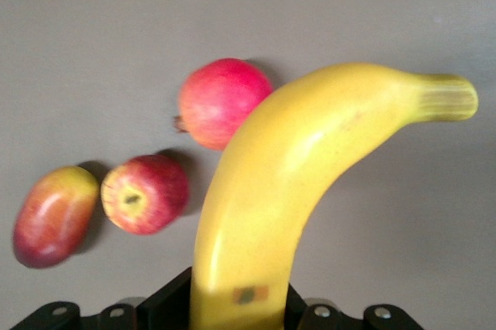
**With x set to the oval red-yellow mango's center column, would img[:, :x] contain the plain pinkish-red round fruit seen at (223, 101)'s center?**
No.

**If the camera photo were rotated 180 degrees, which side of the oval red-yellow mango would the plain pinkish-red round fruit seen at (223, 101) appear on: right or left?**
Left.

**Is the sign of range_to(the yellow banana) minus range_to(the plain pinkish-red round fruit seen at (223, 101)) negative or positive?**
Negative.

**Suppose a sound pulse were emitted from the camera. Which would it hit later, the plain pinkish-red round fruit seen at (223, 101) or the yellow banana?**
The plain pinkish-red round fruit.

